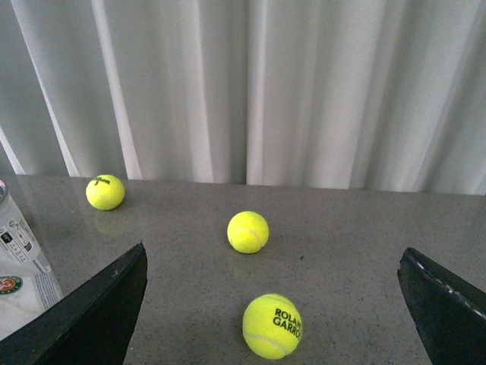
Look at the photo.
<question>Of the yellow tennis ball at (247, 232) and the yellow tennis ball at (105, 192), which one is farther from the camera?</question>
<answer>the yellow tennis ball at (105, 192)</answer>
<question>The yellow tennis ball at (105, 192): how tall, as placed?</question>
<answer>6.6 centimeters</answer>
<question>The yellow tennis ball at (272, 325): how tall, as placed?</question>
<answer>7.2 centimeters</answer>
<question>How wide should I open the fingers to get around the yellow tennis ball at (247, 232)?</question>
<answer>6.6 centimeters</answer>
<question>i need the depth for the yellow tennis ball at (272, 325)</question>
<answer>31.2 centimeters</answer>
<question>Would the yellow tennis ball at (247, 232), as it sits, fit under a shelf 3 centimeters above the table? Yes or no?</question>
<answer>no</answer>
